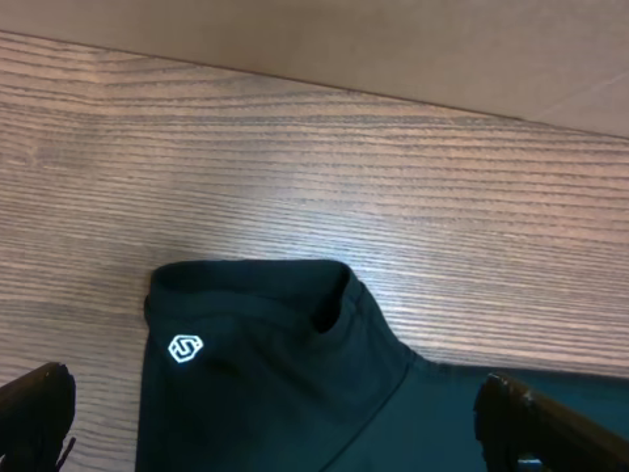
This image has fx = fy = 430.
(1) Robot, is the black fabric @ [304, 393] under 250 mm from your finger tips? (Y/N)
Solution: Y.
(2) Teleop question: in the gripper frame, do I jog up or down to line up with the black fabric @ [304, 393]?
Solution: Down.
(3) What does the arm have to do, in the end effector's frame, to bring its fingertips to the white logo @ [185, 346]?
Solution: 54 mm to the left, 94 mm down, 123 mm forward.
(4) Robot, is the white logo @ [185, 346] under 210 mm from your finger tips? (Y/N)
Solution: Y.
